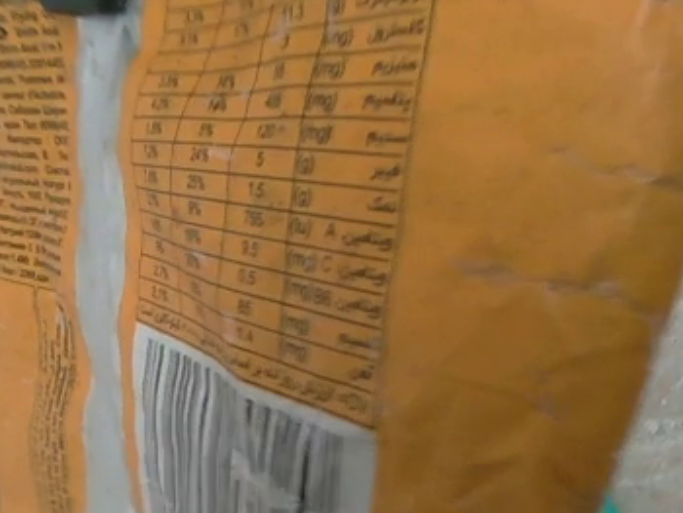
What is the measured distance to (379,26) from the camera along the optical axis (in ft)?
0.241

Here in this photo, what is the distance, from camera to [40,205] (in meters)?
0.119

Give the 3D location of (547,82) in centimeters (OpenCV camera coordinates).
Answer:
(1.8, -1.5, 6.7)

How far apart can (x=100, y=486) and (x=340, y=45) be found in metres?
0.076

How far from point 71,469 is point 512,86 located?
3.60 inches

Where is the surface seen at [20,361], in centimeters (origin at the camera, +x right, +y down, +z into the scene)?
(-5.3, 1.8, 12.8)

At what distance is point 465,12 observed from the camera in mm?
70

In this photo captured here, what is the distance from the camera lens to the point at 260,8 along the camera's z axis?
0.084m

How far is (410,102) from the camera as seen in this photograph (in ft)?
0.234

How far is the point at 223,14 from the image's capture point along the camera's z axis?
88mm

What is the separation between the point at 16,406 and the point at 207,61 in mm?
74

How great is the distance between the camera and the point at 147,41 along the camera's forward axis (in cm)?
9.7

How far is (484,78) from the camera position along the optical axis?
69 millimetres

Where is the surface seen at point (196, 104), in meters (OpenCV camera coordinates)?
(-0.017, -0.017, 0.090)

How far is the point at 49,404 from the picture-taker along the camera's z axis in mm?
123

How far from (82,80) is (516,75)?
0.213 feet
